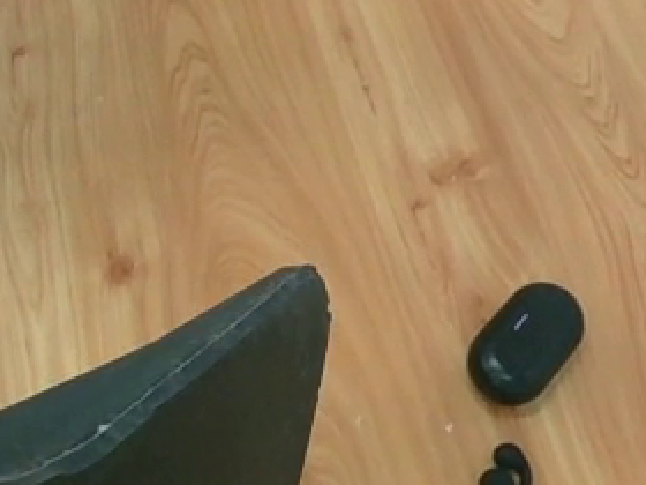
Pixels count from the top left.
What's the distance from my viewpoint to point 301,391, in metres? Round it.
0.14
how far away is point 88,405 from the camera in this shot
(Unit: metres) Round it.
0.10
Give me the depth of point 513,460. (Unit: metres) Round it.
0.44
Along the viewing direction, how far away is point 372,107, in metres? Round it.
0.54
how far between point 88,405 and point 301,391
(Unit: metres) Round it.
0.04
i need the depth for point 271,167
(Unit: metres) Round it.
0.51
